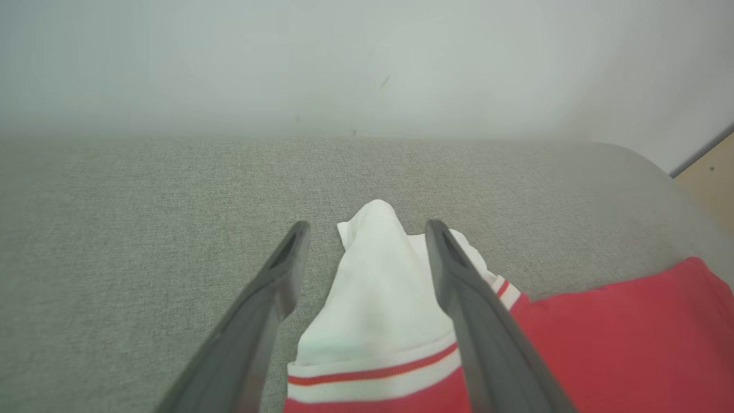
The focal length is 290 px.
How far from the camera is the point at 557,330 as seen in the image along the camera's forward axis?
190mm

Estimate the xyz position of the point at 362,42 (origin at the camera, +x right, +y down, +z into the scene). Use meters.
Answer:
(-0.006, -0.211, 0.377)

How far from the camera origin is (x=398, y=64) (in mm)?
416

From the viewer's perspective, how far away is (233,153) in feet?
0.724

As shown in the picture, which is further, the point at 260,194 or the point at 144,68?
the point at 144,68

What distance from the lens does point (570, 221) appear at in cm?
27.5

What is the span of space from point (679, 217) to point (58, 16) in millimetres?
754

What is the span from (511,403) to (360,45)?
0.412 metres

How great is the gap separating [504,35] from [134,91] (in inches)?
19.80

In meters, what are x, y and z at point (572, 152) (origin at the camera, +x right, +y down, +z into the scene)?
(0.282, -0.074, 0.390)

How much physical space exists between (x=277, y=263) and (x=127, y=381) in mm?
101

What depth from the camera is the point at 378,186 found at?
9.22 inches

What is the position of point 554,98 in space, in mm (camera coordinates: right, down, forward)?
(358, -207, 546)

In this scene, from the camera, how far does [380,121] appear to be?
1.563 feet

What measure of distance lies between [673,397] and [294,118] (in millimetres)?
484

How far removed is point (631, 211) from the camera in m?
0.329

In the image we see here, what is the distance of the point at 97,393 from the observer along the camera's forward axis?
0.357 feet

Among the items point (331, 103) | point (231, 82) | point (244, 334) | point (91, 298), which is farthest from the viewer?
point (331, 103)

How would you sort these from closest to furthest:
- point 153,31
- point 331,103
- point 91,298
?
point 91,298 < point 153,31 < point 331,103

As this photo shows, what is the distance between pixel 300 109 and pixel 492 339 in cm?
41.3

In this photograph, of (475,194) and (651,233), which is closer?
(475,194)

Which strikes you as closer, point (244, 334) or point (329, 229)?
point (244, 334)

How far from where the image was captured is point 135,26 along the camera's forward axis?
0.942 ft
